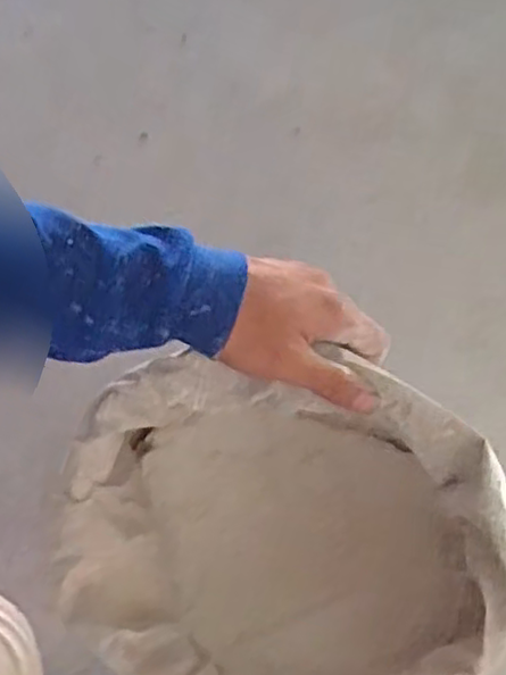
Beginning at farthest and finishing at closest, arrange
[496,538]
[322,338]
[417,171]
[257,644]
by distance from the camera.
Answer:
[417,171]
[257,644]
[322,338]
[496,538]

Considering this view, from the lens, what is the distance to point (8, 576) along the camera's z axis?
0.57 metres

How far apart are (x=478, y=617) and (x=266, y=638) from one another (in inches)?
5.27

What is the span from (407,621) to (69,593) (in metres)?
0.21

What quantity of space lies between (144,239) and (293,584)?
0.27 metres

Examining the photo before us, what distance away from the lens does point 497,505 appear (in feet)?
1.24

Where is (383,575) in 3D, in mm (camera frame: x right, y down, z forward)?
(88, 161, 520)

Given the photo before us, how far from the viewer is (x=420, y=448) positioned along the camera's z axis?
419 millimetres

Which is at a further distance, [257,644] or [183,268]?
[257,644]

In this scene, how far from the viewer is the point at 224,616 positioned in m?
0.52

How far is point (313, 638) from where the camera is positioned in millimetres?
495

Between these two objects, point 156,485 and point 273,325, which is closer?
point 273,325

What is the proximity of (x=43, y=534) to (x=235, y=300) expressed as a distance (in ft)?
1.08

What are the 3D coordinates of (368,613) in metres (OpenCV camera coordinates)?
(0.076, 0.180, 0.503)

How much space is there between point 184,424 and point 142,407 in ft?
0.35

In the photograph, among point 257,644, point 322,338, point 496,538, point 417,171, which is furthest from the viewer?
point 417,171

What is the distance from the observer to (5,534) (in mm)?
614

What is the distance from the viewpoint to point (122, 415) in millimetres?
424

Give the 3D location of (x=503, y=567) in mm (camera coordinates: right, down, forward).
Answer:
(120, 111, 372)

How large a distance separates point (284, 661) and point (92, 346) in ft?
0.77

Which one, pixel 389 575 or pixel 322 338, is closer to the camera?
pixel 322 338

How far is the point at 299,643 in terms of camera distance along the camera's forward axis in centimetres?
49.1

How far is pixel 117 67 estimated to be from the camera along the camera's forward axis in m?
1.24
